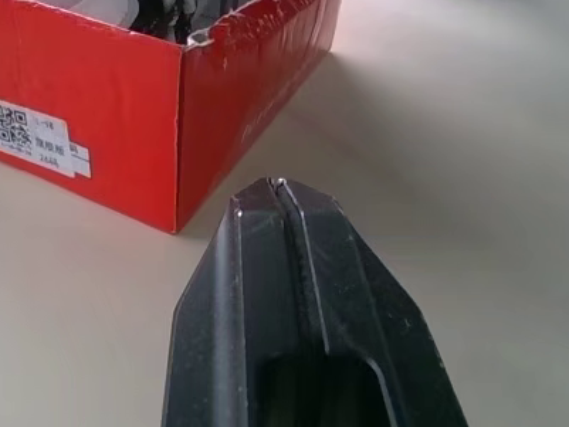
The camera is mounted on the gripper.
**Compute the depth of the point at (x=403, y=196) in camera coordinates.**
238 millimeters.

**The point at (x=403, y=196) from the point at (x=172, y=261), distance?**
102 millimeters.

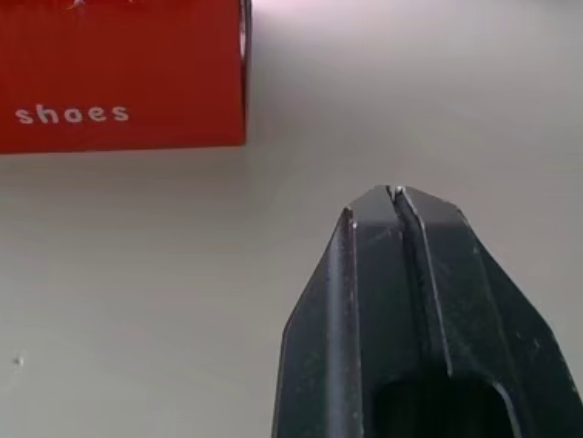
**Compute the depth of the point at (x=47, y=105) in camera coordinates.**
203 millimeters.

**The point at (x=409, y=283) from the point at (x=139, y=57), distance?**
150 millimeters.

